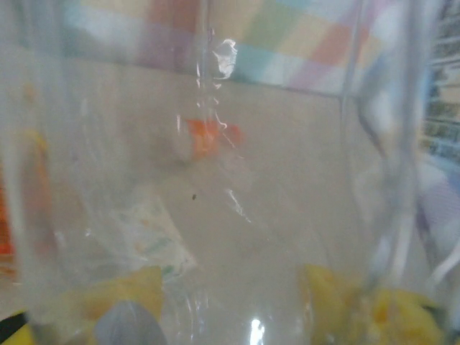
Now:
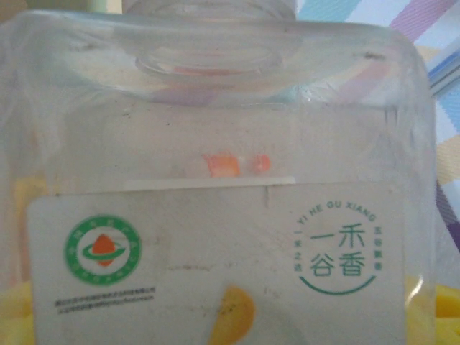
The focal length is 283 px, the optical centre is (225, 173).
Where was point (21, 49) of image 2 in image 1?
out of view
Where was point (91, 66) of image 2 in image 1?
out of view
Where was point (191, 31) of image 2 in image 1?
out of view
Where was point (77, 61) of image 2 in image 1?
out of view
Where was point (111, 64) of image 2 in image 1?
out of view
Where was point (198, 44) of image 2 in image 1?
out of view
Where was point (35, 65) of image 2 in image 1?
out of view
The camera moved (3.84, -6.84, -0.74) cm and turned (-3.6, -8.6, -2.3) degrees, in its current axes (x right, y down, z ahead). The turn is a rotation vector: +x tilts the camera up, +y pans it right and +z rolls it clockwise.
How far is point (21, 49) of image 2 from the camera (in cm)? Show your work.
Same point in image 1: out of view, so can't triangulate
Estimated depth ~ 19.9 cm
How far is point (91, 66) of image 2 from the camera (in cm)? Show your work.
Same point in image 1: out of view, so can't triangulate
Estimated depth ~ 21.5 cm
